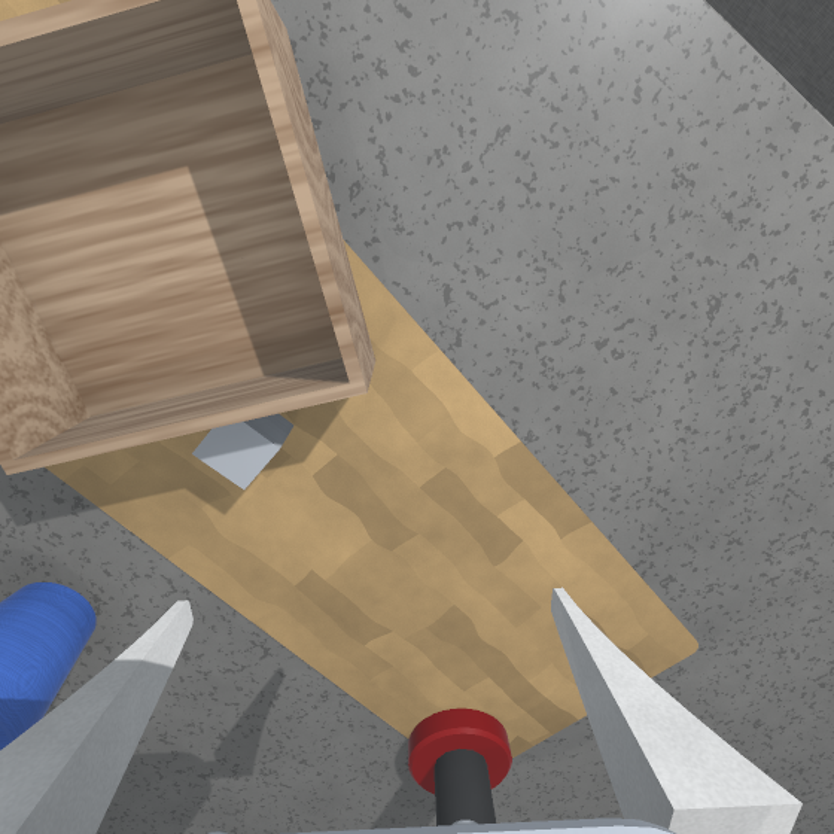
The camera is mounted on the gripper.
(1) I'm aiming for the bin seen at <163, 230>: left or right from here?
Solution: left
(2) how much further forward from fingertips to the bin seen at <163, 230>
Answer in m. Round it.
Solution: 0.18 metres
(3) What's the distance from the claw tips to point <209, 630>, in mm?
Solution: 304 millimetres
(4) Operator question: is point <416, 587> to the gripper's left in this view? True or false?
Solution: false
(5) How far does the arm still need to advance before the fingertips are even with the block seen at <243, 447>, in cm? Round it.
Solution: 14 centimetres
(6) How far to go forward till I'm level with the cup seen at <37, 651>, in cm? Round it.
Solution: 13 centimetres
